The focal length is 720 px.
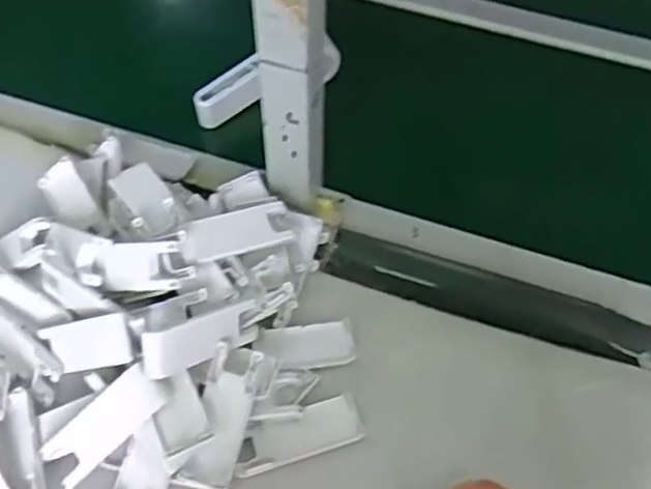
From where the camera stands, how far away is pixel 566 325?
626 millimetres

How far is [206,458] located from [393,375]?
0.168 m

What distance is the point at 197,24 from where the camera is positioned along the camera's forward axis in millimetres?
915

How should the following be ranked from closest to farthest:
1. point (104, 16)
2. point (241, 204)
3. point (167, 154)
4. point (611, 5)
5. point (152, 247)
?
point (152, 247)
point (241, 204)
point (167, 154)
point (104, 16)
point (611, 5)

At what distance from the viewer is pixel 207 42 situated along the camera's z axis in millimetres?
923

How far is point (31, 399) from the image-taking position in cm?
56.9

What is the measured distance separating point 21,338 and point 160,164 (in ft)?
0.723

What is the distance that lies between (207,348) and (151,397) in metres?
0.055

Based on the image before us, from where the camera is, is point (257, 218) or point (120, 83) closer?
point (257, 218)

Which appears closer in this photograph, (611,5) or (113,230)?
(113,230)

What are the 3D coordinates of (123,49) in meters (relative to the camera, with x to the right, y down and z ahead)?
(-0.261, -0.252, 0.923)

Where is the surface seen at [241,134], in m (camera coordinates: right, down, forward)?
(-0.089, -0.117, 0.762)

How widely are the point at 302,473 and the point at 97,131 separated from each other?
41.5cm

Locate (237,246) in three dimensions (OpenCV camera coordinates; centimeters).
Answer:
(-7.5, 0.1, 60.5)

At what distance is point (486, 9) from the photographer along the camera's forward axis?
0.867 m

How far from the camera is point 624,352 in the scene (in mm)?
620

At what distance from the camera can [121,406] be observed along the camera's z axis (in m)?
0.539

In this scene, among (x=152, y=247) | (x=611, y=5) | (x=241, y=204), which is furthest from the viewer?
(x=611, y=5)

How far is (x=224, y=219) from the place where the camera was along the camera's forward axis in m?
0.613

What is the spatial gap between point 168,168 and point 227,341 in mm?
230

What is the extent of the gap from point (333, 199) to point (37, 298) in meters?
0.286

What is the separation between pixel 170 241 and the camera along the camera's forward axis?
22.21 inches

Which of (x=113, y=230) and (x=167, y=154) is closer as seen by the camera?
(x=113, y=230)
